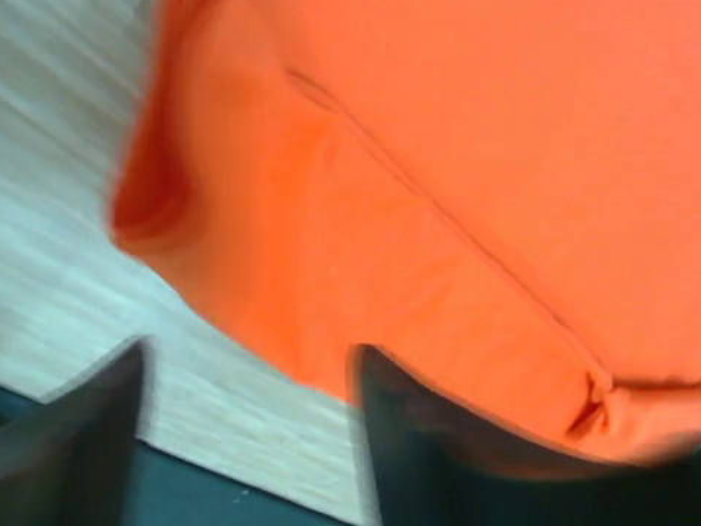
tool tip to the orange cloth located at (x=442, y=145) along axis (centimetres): 13.2
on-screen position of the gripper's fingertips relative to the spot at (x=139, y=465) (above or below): above
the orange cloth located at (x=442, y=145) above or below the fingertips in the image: above
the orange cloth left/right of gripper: right
